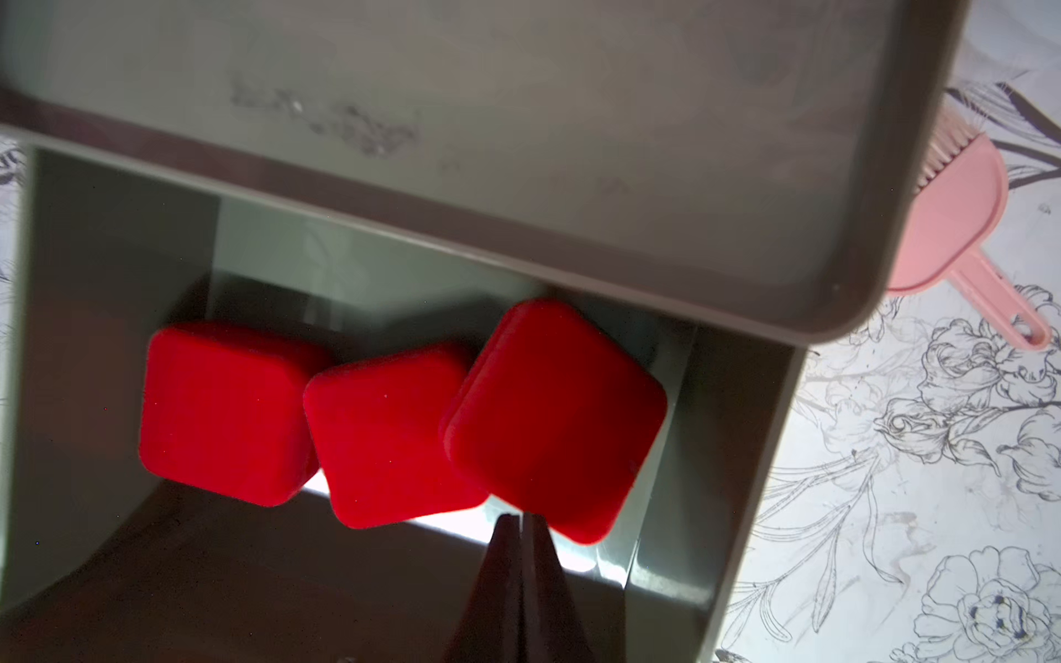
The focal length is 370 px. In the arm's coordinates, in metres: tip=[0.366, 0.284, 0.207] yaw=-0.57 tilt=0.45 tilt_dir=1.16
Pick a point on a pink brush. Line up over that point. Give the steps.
Pink brush: pixel (959, 219)
Going straight down, the gripper lands at: (528, 499)
Gap right in the image ≈ 0.288 m
Gap up in the image ≈ 0.118 m
Image right, in the arm's axes = (cos(yaw), sin(yaw)) = (cos(-0.57), sin(-0.57)) = (0.842, -0.540)
Image up, in the arm's axes = (-sin(yaw), cos(yaw)) = (0.540, 0.842)
Move = gap right × image right + gap up × image up = 0.288 × (0.842, -0.540) + 0.118 × (0.540, 0.842) = (0.306, -0.056) m
Goal = tip + move = (0.366, 0.284) + (0.306, -0.056) = (0.672, 0.228) m
Length of the move = √(0.306² + (-0.056)²) = 0.311 m
Lined up before moving (within 0.02 m)? 0.311 ≥ 0.02, so no
